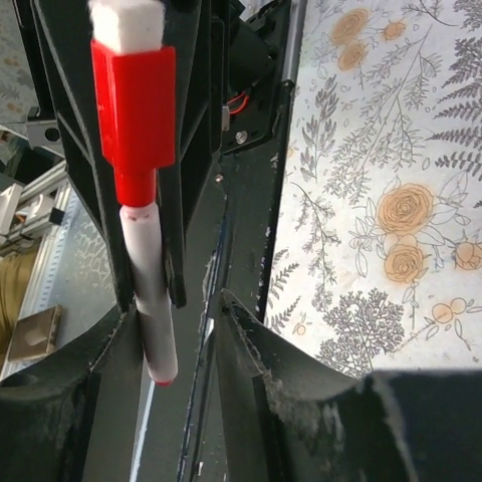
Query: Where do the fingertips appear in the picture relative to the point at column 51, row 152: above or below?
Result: below
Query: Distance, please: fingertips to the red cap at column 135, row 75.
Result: 8.4 cm
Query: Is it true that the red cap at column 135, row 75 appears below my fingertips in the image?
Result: no
